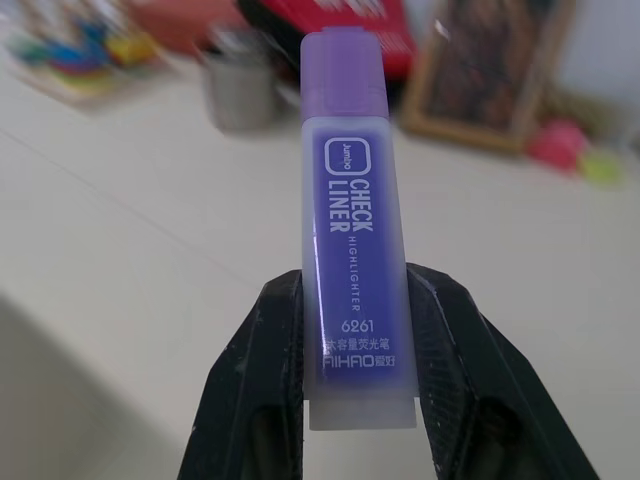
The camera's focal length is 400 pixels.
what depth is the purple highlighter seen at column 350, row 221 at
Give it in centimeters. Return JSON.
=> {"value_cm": 9.5}
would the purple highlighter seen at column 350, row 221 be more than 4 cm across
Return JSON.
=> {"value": false}
